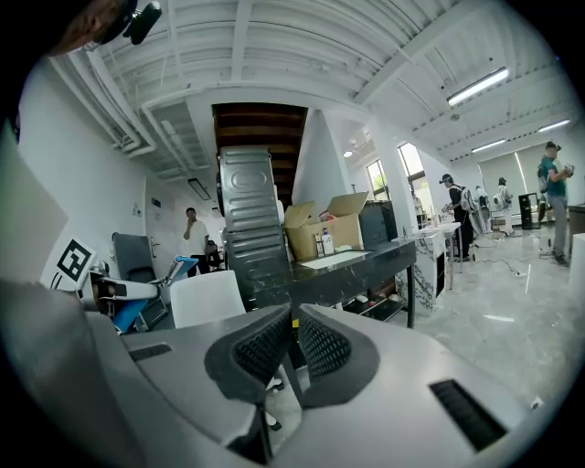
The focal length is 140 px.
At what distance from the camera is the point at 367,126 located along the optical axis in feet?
6.20

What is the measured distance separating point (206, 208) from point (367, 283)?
4.77 metres

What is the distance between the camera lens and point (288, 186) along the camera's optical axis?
2.83 meters

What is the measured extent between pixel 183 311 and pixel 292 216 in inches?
48.67

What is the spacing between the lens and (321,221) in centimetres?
125.0

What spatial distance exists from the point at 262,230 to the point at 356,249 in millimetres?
822

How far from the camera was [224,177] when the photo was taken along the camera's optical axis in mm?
1167

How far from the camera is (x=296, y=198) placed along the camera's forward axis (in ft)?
9.63

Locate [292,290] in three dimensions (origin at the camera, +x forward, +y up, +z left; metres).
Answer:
(0.509, -0.214, 0.004)

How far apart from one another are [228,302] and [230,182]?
1.02m

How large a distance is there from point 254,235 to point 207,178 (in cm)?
265.6

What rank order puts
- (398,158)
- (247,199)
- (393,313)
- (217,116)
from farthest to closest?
(398,158), (217,116), (247,199), (393,313)

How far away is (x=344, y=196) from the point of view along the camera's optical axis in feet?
5.18

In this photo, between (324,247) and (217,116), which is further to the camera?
(217,116)

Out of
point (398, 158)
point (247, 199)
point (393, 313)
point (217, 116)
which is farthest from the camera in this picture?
point (398, 158)

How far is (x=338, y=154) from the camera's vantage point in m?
1.59

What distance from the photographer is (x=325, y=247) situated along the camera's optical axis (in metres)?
1.08

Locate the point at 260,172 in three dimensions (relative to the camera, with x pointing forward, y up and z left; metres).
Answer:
(1.289, 0.619, 0.329)

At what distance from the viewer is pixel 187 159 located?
1.91 m

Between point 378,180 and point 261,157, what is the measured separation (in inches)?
133.50

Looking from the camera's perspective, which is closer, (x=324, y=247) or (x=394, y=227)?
(x=324, y=247)

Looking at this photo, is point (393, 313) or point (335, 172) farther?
point (335, 172)

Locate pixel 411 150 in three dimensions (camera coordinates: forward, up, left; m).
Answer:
(3.013, 2.524, -3.529)
